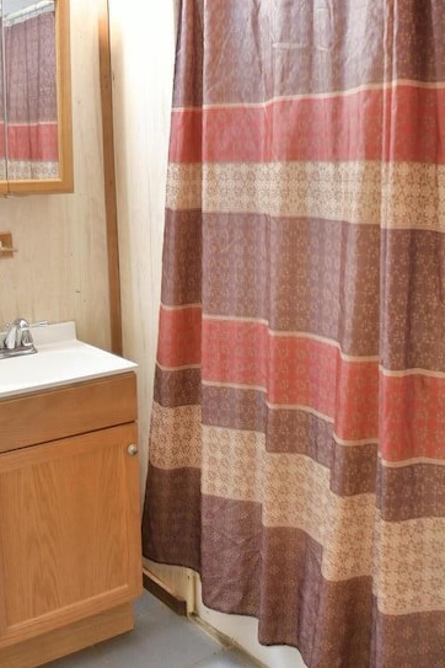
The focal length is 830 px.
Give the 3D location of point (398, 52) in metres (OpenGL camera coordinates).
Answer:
(0.35, 0.56, -1.61)

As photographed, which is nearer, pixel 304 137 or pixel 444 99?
pixel 444 99

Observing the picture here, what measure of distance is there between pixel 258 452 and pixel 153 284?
2.46 ft

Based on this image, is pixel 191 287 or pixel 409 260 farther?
pixel 191 287

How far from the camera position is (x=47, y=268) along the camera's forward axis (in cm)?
283

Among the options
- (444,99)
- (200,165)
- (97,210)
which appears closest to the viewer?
(444,99)

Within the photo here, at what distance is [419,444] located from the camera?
1.75 metres

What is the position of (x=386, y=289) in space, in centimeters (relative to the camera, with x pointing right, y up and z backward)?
(33, 9, -169)

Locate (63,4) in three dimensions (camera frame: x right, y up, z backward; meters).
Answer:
(-0.50, 1.04, -2.54)

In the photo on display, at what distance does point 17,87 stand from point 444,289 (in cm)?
155

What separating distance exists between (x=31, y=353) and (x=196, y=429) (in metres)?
0.61

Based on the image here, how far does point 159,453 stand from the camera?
8.37 ft

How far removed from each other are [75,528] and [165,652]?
1.61 ft

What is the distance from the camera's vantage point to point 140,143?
2705mm

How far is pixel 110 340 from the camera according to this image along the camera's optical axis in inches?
119

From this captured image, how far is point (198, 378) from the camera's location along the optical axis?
8.15 ft

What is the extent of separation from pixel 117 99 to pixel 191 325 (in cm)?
88

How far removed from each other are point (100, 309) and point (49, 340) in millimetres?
215

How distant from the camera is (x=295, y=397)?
2.12m

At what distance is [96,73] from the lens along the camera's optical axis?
2.80 meters

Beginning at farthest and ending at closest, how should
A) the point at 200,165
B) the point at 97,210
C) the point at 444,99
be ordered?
the point at 97,210
the point at 200,165
the point at 444,99

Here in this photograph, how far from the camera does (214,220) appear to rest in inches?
88.4

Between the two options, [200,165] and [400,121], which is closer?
[400,121]
